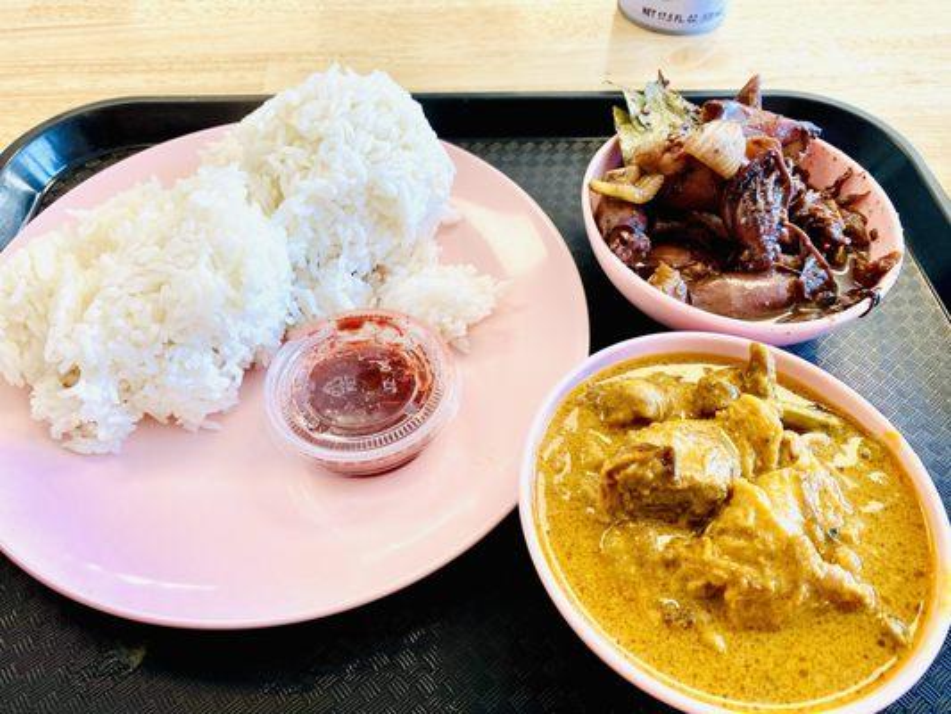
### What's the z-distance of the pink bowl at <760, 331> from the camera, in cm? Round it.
37 centimeters

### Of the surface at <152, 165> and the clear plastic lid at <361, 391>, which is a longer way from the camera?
the surface at <152, 165>

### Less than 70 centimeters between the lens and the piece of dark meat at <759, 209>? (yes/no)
yes

